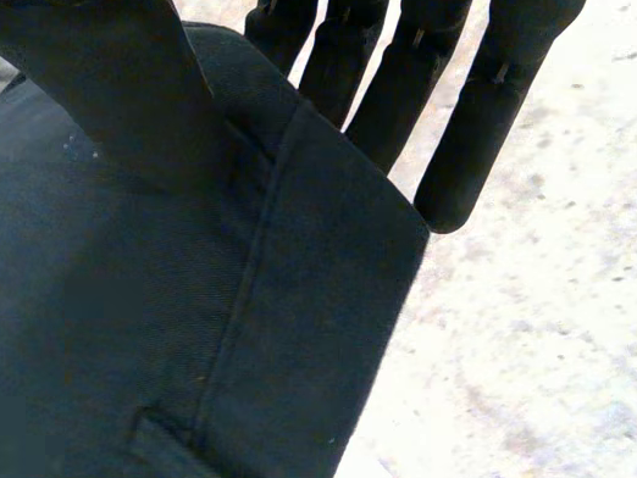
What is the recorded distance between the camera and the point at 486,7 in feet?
2.030

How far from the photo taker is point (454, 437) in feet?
2.015

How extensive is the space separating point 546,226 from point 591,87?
0.172 m

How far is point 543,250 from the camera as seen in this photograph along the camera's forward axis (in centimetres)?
58.3

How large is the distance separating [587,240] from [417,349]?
0.240 meters

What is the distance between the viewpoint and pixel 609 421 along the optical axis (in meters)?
0.550

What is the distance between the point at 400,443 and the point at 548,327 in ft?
0.779

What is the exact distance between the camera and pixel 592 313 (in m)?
0.560

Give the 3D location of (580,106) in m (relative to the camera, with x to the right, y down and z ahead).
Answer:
(0.309, -0.157, 0.574)

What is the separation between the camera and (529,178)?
593mm

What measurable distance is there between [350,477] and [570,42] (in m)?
0.625

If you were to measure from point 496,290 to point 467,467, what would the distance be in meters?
0.219

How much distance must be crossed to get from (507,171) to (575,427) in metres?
0.304

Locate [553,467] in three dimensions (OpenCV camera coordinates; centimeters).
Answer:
(26.7, 26.1, 57.0)

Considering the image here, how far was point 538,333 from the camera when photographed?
0.581 metres

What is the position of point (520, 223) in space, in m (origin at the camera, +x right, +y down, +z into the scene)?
(0.245, -0.019, 0.594)

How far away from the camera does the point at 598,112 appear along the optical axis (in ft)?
1.857

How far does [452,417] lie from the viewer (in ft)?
2.022
